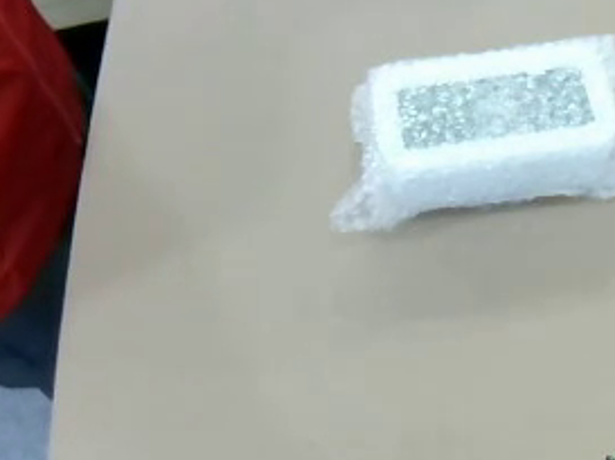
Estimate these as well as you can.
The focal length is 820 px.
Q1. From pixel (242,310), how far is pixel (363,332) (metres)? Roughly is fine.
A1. approx 0.07 metres

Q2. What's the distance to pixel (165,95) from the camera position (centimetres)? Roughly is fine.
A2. The depth is 56 centimetres.

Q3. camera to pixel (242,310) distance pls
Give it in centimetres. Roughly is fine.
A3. Close to 48 centimetres.

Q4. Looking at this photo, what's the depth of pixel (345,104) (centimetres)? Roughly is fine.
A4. The depth is 53 centimetres.

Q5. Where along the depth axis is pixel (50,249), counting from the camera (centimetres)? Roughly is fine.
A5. Close to 72 centimetres.

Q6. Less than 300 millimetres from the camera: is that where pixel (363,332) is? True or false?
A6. False

